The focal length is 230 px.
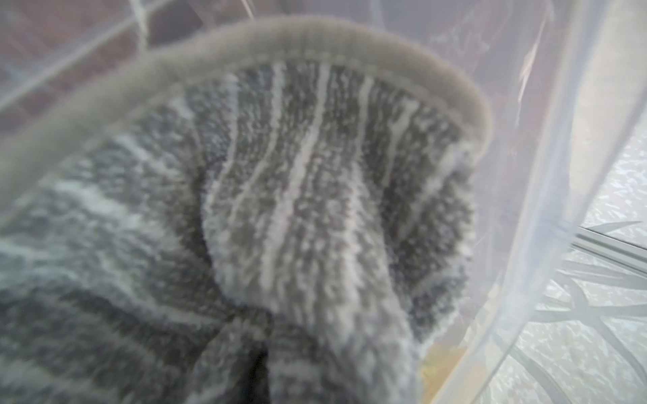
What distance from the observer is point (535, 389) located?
410 mm

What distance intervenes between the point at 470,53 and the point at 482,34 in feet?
0.038

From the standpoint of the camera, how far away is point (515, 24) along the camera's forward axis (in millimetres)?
142

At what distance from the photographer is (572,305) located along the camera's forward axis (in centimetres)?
43.0

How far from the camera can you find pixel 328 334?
0.155 feet

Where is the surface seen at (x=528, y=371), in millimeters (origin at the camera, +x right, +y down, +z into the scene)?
(398, 294, 424)

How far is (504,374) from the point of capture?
439mm

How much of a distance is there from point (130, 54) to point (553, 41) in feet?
0.929

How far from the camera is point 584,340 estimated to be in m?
0.404

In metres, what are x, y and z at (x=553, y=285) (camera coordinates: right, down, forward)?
(0.479, 0.154, 0.455)

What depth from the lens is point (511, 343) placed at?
0.451 m

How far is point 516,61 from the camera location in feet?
0.527
